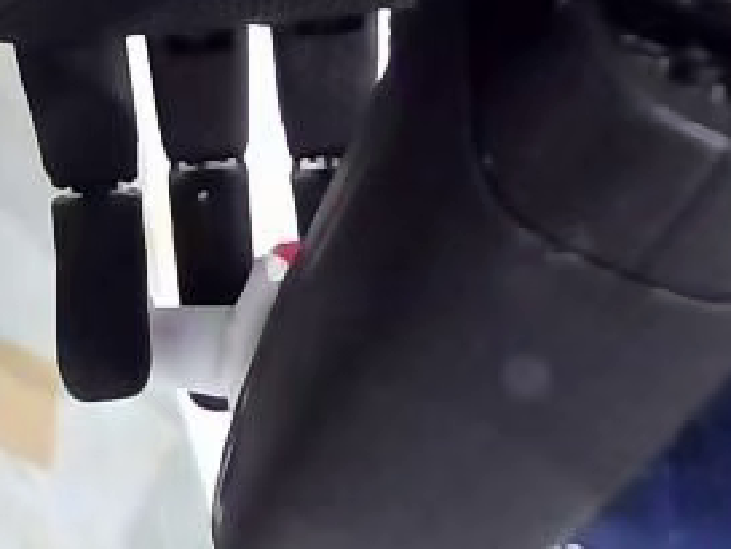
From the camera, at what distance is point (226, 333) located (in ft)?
0.41

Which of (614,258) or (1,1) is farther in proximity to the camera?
(1,1)

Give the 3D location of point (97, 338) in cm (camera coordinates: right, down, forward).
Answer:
(-4.5, 1.1, 13.2)

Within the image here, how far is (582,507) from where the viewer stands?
0.07m

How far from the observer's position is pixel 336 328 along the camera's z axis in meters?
0.07

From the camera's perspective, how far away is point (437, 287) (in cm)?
5.9

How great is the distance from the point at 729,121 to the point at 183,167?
108 millimetres

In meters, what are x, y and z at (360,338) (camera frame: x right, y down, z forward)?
(0.000, 0.005, 0.066)

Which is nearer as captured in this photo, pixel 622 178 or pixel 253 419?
pixel 622 178

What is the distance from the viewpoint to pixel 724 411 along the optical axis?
3.61 inches

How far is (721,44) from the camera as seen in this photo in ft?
0.17

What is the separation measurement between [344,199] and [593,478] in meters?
0.03

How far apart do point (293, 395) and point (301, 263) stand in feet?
0.04

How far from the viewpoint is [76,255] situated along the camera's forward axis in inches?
5.20

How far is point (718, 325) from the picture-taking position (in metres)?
0.06

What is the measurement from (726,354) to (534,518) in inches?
0.90

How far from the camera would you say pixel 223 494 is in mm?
92

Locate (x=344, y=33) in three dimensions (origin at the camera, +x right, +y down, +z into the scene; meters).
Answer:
(-0.003, -0.036, 0.121)
